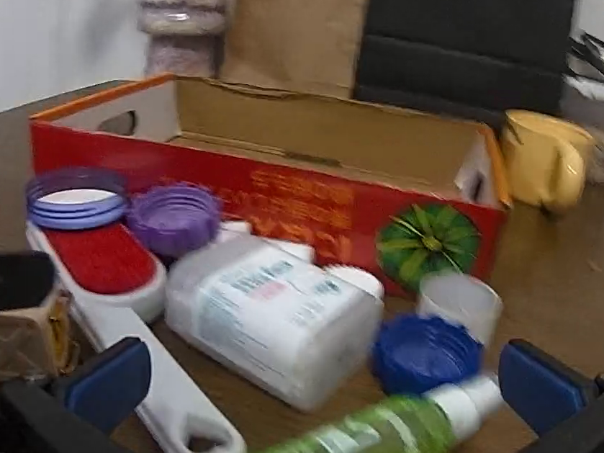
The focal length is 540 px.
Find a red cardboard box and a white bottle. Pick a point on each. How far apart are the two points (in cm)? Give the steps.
Red cardboard box: at (403, 195), depth: about 30.1 cm
White bottle: at (271, 315), depth: about 22.4 cm
Difference in the image plane: about 8.5 cm
Depth difference = 30.1 - 22.4 = 7.7 cm
Distance = sqrt(difference in the image plane^2 + depth difference^2) = sqrt(8.5^2 + 7.7^2) = 11.5 cm
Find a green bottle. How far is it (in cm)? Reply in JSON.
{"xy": [391, 442], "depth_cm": 18.1}
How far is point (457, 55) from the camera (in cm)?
61.4
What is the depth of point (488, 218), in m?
0.296
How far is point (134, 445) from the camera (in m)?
0.193
